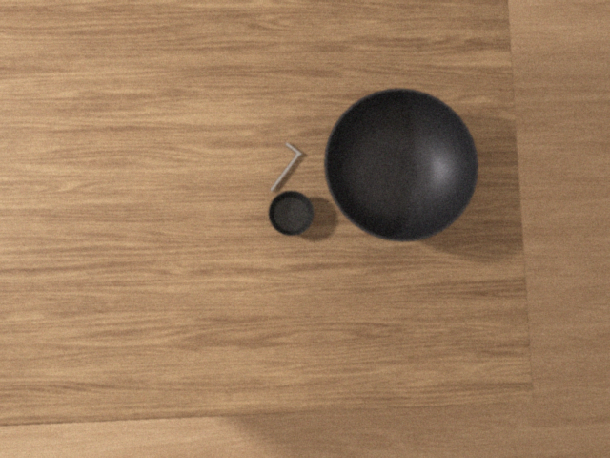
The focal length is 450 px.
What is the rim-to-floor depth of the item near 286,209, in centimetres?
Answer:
1.4 cm
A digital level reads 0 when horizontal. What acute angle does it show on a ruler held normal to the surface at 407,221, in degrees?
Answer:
44 degrees
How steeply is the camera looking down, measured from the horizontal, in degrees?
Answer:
85 degrees
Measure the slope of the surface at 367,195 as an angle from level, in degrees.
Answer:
10 degrees
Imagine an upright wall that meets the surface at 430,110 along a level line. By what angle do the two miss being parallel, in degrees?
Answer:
21 degrees
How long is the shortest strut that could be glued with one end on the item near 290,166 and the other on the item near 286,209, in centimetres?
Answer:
1.3 cm
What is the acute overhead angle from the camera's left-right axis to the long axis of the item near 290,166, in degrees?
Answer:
54 degrees
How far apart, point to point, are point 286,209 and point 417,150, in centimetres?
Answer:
18.2 cm
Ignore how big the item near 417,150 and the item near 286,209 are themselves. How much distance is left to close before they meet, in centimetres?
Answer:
3.2 cm
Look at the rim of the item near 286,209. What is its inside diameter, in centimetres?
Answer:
5.3 cm
